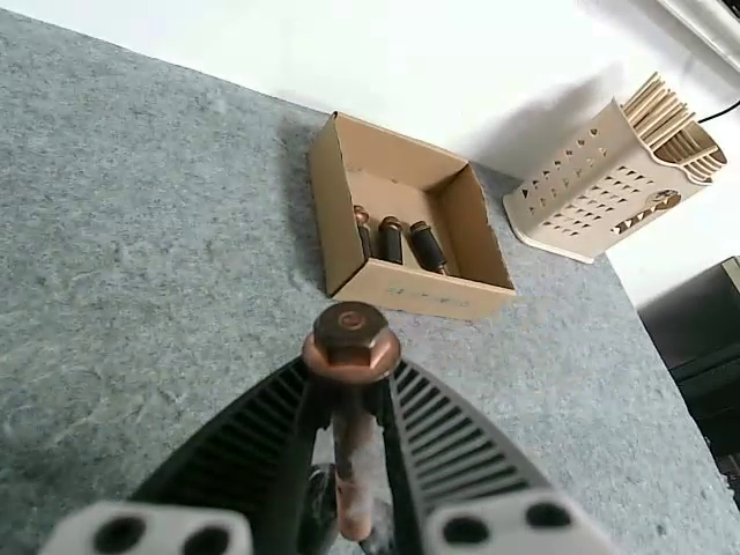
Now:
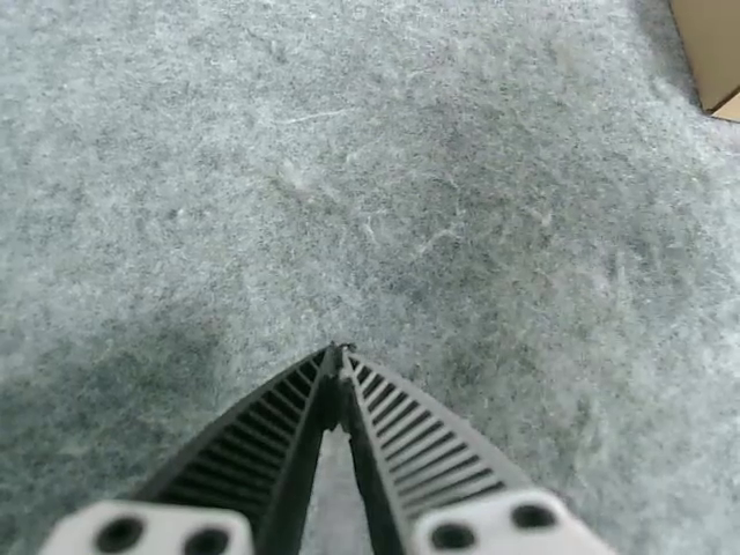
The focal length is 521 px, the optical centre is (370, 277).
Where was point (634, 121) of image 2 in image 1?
[270, 307]
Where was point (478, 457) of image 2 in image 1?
on the gripper
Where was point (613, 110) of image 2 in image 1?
[255, 298]
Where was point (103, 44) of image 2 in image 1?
out of view
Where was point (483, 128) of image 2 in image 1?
[138, 320]
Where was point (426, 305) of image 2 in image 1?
[58, 486]
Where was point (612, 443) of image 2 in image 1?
out of view
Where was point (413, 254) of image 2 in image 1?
[52, 441]
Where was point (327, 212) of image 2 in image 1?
out of view
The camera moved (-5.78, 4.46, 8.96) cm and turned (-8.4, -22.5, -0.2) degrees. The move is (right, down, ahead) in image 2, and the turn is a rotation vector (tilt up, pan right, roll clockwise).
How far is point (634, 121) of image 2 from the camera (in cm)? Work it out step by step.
In image 1: (270, 307)
Lens distortion: small
Corrected for the turn = (270, 307) rotated by (8.4, 22.5, 0.2) degrees = (478, 229)
Shift in x = 478 - 634 = -156 px
Pixels from centre = 478 - 370 = 108 px
Depth = (focal length * move right - pixels from centre * move ahead) / shift = (521 * (-5.78) - 108 * 8.96) / (-156) = (-3011.38 - 967.68) / (-156) = -3979.06 / (-156) = 25.5 cm
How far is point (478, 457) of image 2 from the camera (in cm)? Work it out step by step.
In image 1: it moves with the camera, so can't triangulate
Estimated depth ~ 8.9 cm
